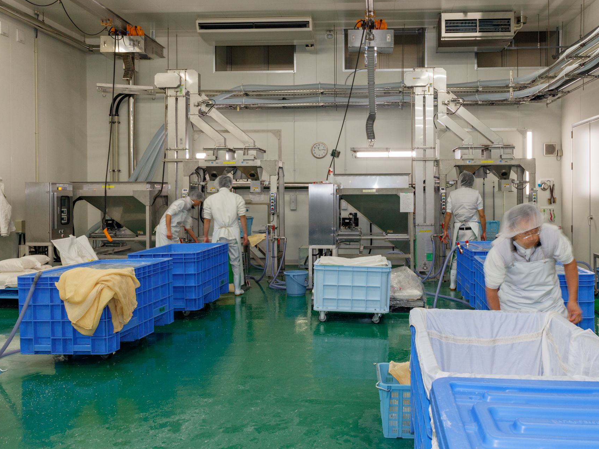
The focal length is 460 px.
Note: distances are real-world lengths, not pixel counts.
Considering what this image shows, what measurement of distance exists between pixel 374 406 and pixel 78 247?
5041 millimetres

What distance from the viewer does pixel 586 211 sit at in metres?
7.24

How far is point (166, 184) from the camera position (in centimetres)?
809

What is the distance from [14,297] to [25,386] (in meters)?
2.90

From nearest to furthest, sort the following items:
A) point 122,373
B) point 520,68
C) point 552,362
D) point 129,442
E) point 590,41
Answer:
point 552,362
point 129,442
point 122,373
point 590,41
point 520,68

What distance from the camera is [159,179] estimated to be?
9.30m

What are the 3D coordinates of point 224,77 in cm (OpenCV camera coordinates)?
(-145, -292, 906)

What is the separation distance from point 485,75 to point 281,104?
396cm

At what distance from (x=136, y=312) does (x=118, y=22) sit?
19.0 feet

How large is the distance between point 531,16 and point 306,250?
581cm

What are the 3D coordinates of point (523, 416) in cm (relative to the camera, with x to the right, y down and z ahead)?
(63, 54, 124)

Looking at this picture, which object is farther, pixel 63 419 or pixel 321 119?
pixel 321 119

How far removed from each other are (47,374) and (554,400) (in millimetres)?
3799

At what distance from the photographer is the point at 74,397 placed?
3.44m

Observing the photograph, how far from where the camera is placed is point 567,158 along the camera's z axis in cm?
794

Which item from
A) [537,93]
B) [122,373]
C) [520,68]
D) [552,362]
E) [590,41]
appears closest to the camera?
[552,362]

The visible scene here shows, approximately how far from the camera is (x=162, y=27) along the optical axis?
888 cm

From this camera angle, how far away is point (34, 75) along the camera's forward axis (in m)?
8.12

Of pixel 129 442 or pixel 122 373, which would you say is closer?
pixel 129 442

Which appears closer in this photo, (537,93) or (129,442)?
(129,442)

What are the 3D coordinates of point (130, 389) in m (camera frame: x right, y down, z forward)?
(-1.20, 1.19, 3.53)

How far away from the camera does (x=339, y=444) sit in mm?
2644

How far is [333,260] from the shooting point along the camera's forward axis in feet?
16.9
